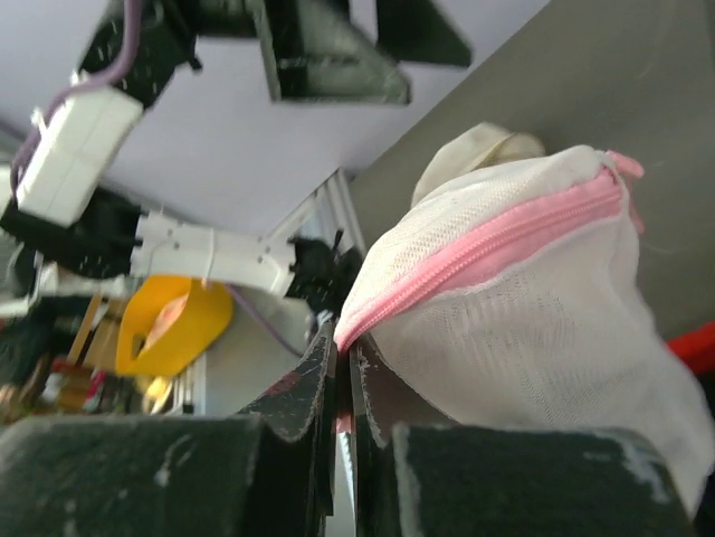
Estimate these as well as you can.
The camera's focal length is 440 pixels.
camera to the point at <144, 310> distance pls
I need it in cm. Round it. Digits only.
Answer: 108
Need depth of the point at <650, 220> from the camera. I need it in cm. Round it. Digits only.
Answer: 44
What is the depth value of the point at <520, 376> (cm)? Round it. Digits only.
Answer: 15
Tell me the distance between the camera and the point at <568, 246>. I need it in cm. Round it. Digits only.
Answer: 14
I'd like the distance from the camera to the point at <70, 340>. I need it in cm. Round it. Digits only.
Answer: 292
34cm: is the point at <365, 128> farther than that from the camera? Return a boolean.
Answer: true
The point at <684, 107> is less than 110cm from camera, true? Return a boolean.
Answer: true
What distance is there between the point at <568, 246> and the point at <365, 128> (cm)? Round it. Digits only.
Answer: 73
